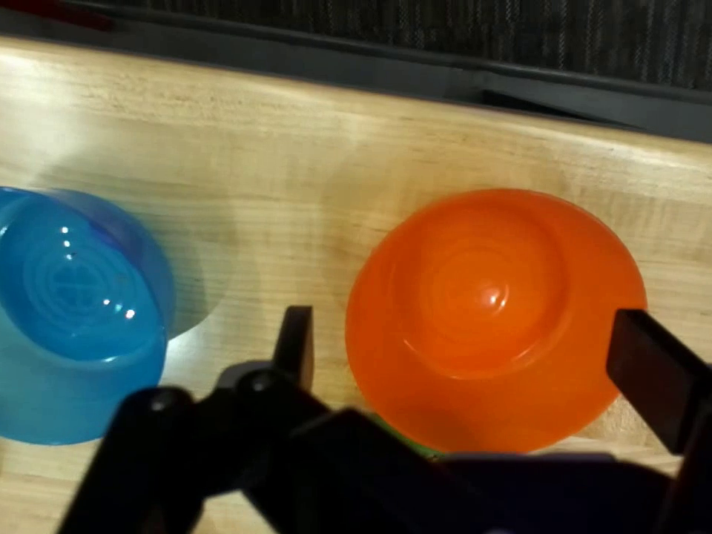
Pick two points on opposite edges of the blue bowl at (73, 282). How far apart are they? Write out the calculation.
Real size ≈ 11.3 cm
Edges: (17, 440), (38, 191)
Size in pixels = √((38 − 17)² + (440 − 191)²) = 250 px
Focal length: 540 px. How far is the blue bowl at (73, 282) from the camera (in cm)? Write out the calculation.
Distance from the camera = focal length × real size ÷ size in pixels = 540 × 11.3 ÷ 250 = 24.4 cm
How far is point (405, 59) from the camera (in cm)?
109.2
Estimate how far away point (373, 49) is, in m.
1.08
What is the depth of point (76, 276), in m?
0.26
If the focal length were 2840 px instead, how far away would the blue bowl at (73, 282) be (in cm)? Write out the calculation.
Distance from the camera = focal length × real size ÷ size in pixels = 2840 × 11.3 ÷ 250 = 128.4 cm
